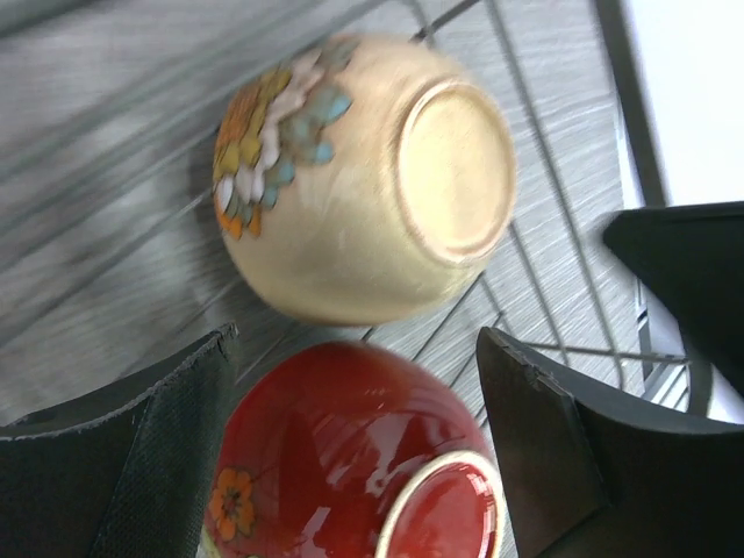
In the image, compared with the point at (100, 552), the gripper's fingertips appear higher.
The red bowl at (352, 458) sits 141 mm from the camera.
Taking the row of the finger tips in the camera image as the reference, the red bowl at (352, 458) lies below it.
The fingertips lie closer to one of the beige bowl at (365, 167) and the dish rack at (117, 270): the beige bowl.
